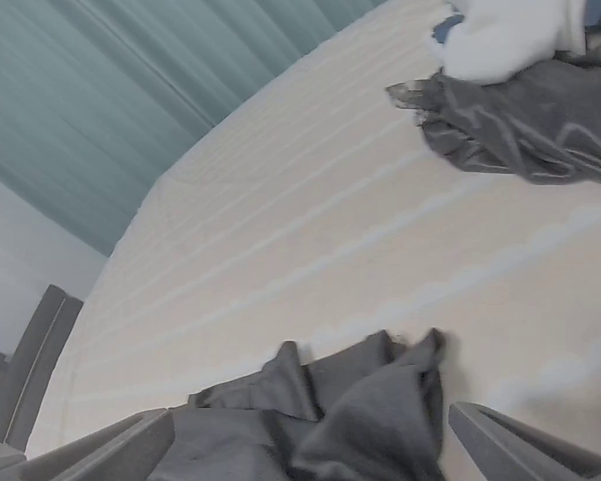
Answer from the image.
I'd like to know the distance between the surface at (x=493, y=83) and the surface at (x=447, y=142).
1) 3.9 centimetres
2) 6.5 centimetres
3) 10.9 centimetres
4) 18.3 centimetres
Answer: 2)
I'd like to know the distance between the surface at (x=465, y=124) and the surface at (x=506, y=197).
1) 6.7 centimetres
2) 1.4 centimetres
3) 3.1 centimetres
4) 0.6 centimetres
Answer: 1)
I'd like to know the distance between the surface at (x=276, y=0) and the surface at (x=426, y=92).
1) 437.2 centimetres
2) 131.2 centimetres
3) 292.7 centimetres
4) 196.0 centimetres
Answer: 2)
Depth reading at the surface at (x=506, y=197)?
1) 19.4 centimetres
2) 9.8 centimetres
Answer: 1)
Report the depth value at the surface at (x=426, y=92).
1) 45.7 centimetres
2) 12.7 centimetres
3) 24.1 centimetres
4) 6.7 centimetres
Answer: 3)
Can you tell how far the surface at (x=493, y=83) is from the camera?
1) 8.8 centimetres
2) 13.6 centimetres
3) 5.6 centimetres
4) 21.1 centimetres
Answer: 4)
